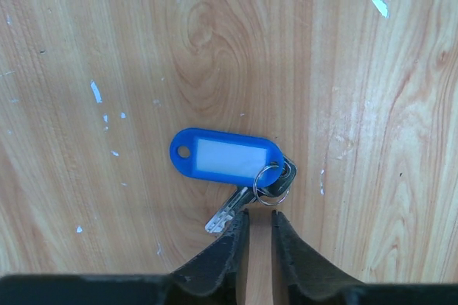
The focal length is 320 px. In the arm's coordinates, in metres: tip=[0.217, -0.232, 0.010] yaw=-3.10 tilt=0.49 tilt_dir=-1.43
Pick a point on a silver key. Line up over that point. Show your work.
Silver key: at (243, 197)
Spot straight below the gripper: (261, 214)
Error right in the picture ~ -0.008 m
Error up in the picture ~ 0.010 m
Picture right, in the arm's axes = (cos(yaw), sin(yaw)) = (cos(-3.10), sin(-3.10)) = (-0.999, -0.042)
Picture up, in the arm's axes = (-sin(yaw), cos(yaw)) = (0.042, -0.999)
Move = error right * picture right + error up * picture up = -0.008 * (-0.999, -0.042) + 0.010 * (0.042, -0.999) = (0.008, -0.010) m
Target = tip + move = (0.217, -0.232) + (0.008, -0.010) = (0.225, -0.242) m
Distance to move = sqrt(0.008**2 + (-0.010)**2) = 0.013 m
Lined up before moving (within 0.02 m)? 0.013 < 0.02, so yes
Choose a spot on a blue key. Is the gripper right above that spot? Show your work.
Blue key: at (215, 156)
Spot straight below the gripper: (261, 214)
Error right in the picture ~ -0.019 m
Error up in the picture ~ 0.032 m
Picture right, in the arm's axes = (cos(yaw), sin(yaw)) = (cos(-3.10), sin(-3.10)) = (-0.999, -0.042)
Picture up, in the arm's axes = (-sin(yaw), cos(yaw)) = (0.042, -0.999)
Move = error right * picture right + error up * picture up = -0.019 * (-0.999, -0.042) + 0.032 * (0.042, -0.999) = (0.020, -0.031) m
Target = tip + move = (0.217, -0.232) + (0.020, -0.031) = (0.237, -0.263) m
Distance to move = sqrt(0.020**2 + (-0.031)**2) = 0.037 m
Lined up (within 0.02 m)? 0.037 >= 0.02, so no
